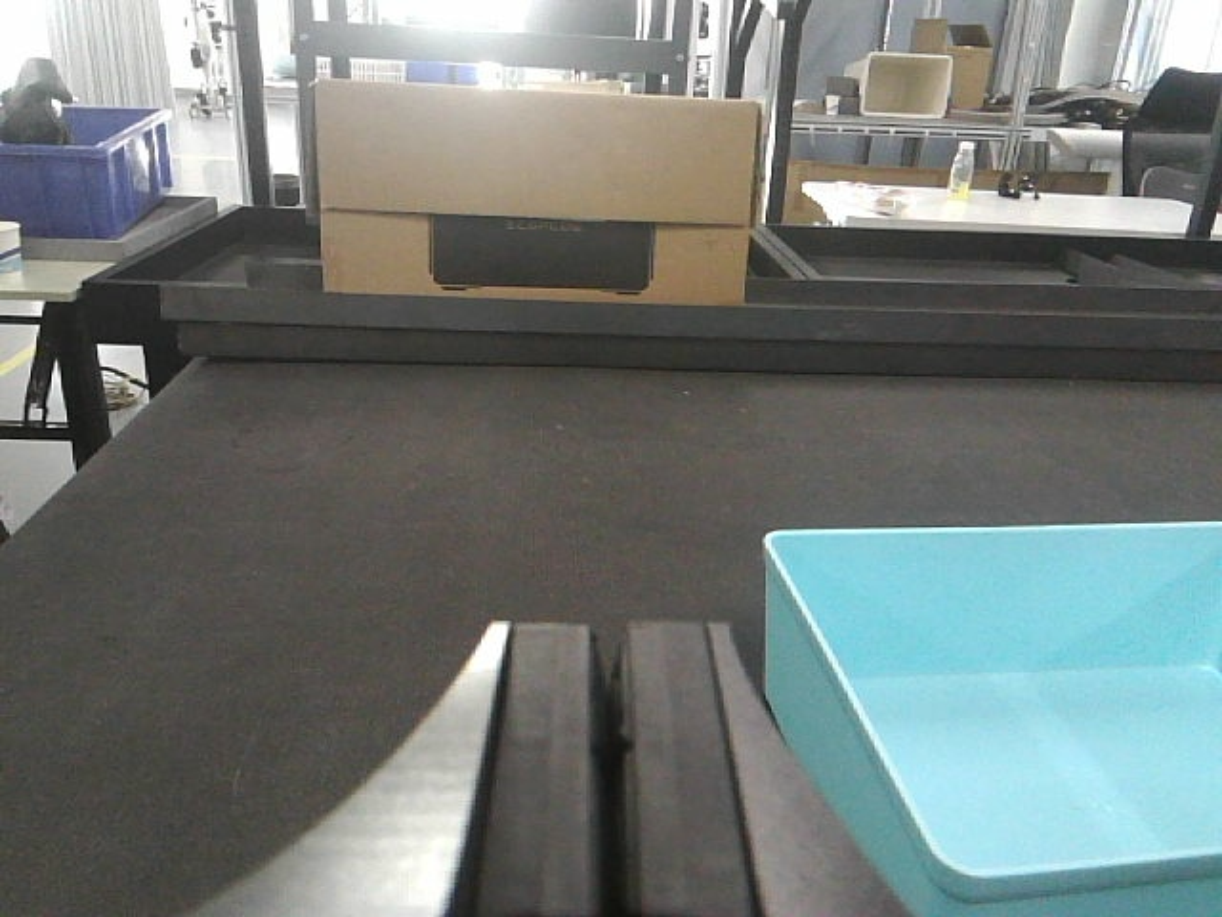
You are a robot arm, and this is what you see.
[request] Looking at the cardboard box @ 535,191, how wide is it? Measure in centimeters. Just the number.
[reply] 21.1
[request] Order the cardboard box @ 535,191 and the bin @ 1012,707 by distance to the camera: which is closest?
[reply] bin
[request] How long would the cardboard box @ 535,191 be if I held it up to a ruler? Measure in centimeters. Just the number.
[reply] 46.3
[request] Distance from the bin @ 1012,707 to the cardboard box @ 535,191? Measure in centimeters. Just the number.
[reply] 67.4
